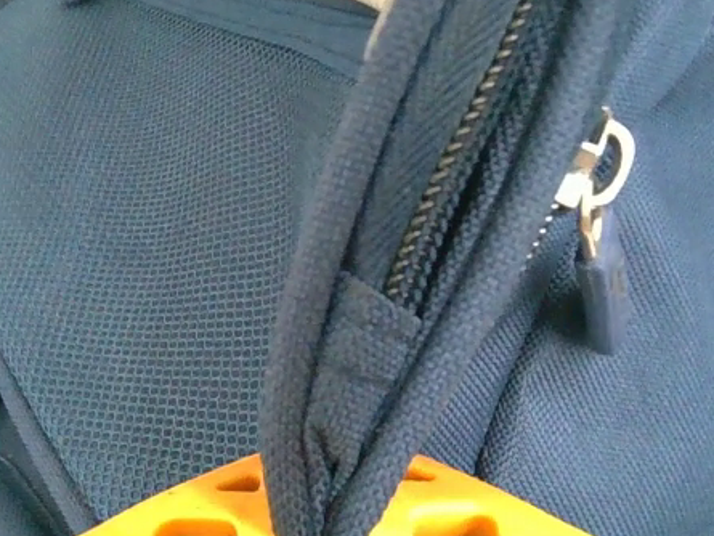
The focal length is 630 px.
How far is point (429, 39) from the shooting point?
6.8 centimetres

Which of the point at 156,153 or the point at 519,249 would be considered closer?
the point at 519,249

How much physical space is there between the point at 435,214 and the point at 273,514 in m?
0.038

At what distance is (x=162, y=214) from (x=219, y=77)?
0.131 feet

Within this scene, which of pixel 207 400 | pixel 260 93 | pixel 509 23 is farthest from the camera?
pixel 260 93

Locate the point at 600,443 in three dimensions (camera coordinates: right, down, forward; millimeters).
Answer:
(44, 32, 119)

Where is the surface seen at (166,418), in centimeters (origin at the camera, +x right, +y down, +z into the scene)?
(-3.7, 2.9, 12.1)

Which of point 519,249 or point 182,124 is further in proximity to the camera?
point 182,124

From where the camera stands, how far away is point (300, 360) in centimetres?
7.0

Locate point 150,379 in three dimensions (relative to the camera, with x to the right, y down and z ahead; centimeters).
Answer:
(-4.2, 2.2, 12.5)

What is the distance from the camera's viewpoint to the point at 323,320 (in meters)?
0.071

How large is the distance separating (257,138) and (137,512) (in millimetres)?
95

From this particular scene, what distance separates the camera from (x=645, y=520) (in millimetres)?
122

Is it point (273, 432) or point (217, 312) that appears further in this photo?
point (217, 312)

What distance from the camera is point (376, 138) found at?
68mm

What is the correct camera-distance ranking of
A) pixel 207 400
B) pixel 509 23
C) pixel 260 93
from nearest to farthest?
pixel 509 23, pixel 207 400, pixel 260 93

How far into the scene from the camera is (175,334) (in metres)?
0.128

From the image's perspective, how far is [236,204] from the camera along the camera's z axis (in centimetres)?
14.0

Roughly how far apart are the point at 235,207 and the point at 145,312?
0.030 meters

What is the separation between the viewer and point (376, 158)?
0.069 meters

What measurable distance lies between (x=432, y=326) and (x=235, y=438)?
2.42 inches

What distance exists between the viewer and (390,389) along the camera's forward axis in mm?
71
